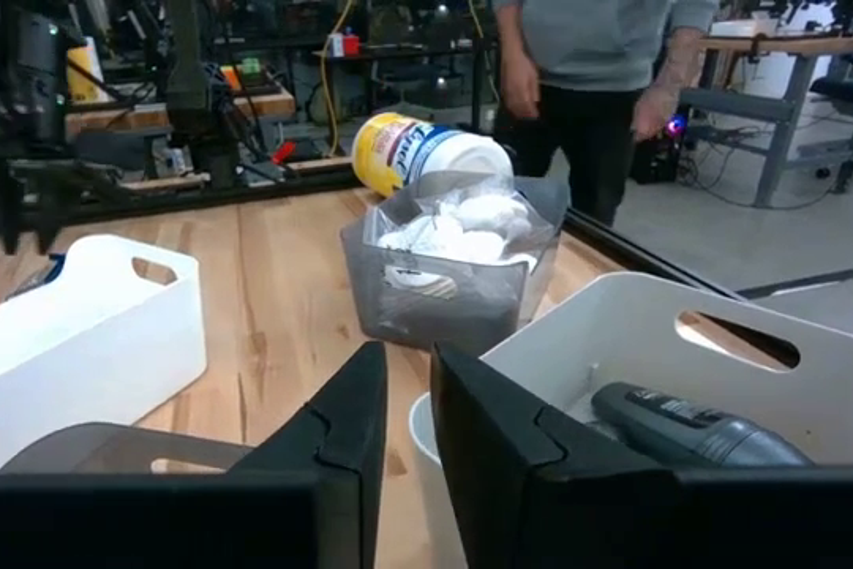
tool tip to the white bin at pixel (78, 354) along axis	15.2 cm
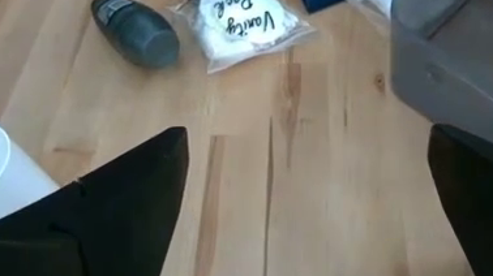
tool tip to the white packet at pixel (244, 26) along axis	23.9 cm
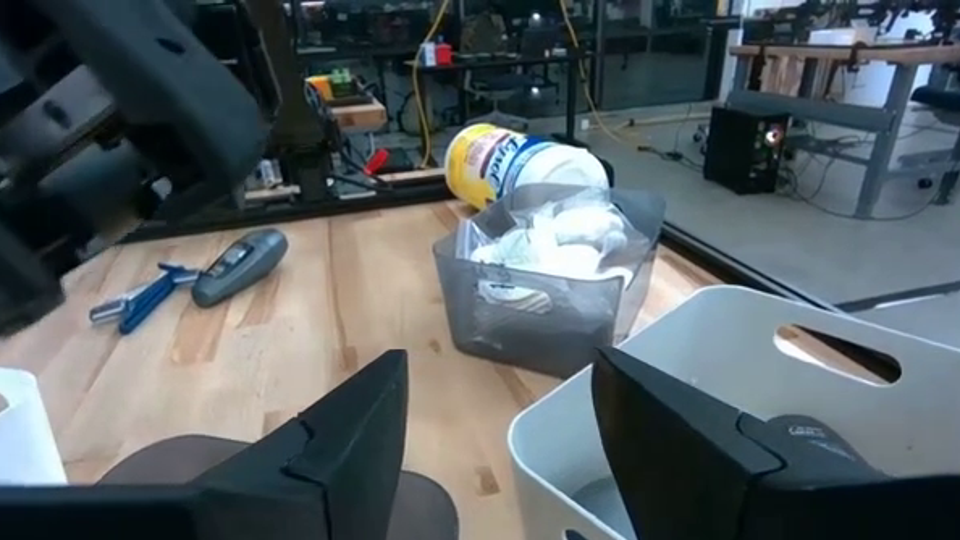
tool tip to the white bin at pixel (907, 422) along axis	12.1 cm
